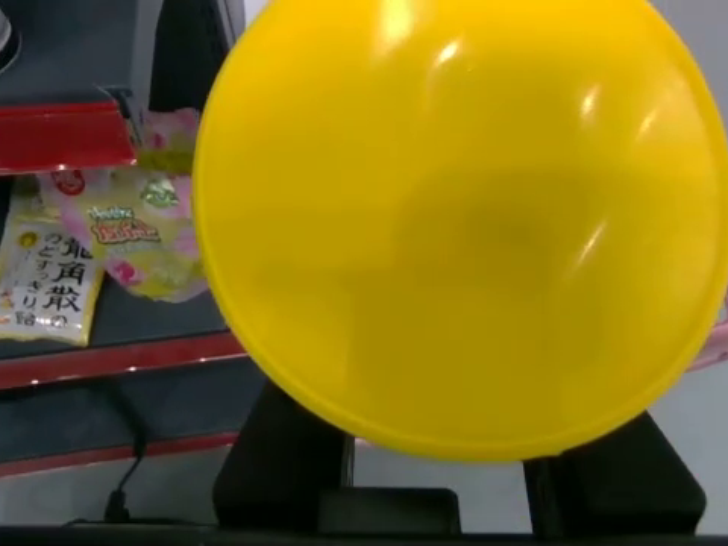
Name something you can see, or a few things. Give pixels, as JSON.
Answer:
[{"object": "yellow lid", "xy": [466, 213]}]

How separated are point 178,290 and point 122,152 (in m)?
0.382

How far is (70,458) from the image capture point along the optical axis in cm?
101.3

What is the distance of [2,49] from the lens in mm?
293

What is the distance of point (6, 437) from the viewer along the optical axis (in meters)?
1.002

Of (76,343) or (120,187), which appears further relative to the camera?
(76,343)

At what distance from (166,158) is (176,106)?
9.8 centimetres

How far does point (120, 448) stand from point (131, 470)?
62mm

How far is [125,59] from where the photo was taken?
307 millimetres

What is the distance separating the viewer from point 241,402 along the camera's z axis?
1039mm

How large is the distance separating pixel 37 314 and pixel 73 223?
0.518 ft

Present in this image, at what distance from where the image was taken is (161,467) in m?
1.057

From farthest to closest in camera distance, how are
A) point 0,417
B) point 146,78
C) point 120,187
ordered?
point 0,417 > point 120,187 > point 146,78

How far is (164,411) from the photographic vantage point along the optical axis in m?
1.028

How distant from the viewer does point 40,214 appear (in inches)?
27.84

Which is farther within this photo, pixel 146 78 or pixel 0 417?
pixel 0 417

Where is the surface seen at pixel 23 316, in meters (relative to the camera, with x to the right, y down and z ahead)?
(-0.435, 0.055, 0.652)

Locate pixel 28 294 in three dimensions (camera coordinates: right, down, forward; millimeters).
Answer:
(-434, 29, 660)
